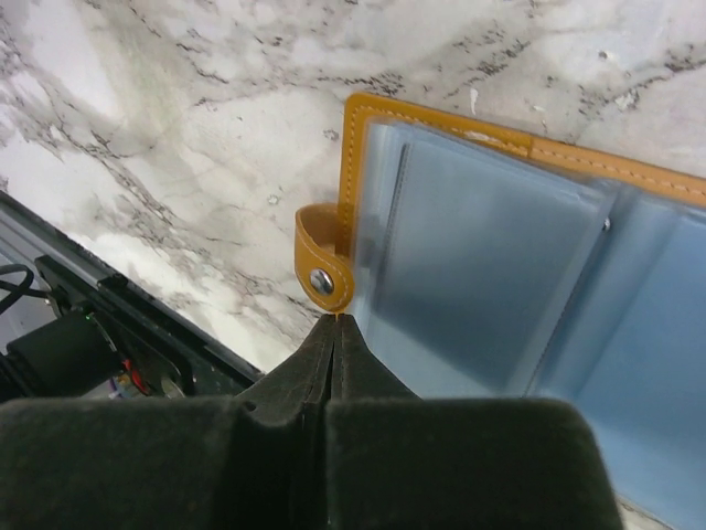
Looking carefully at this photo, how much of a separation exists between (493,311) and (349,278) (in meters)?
0.045

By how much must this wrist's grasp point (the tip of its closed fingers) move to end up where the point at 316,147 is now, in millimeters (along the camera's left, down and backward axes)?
(8, -63, -6)

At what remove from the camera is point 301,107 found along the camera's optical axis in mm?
151

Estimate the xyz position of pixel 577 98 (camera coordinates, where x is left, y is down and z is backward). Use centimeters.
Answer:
(-5.3, -4.1, -10.3)

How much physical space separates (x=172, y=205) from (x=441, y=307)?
6.23 inches

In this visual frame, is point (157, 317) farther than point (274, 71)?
Yes

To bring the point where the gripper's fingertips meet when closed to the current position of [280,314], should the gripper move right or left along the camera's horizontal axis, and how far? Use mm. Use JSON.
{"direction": "left", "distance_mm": 31}

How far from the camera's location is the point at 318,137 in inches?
6.00

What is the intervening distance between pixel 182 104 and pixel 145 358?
0.713 ft

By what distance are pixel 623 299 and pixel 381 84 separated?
0.296ft

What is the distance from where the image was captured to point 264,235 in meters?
0.194

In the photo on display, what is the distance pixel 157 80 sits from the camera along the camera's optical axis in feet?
0.619

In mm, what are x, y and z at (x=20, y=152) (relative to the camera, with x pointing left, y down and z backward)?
(246, -84, -313)

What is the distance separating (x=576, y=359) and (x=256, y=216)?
0.446 feet

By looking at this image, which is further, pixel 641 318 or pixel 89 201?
pixel 89 201

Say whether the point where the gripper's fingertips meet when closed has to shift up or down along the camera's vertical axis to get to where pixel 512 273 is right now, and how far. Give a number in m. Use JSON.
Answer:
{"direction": "up", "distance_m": 0.018}

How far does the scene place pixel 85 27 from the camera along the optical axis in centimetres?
20.1

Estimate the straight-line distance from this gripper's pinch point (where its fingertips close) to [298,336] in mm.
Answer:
70

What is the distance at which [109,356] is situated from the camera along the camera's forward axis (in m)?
0.338

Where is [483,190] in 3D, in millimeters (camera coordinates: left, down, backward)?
(-34, -21, -115)

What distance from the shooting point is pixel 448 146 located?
0.384ft

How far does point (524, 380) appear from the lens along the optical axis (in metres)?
0.136

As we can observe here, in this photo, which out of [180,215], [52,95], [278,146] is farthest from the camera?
[52,95]

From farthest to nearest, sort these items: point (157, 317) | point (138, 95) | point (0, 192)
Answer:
1. point (0, 192)
2. point (157, 317)
3. point (138, 95)

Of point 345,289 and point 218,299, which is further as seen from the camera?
point 218,299

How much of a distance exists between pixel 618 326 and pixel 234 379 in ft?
0.754

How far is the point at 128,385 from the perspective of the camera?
389 millimetres
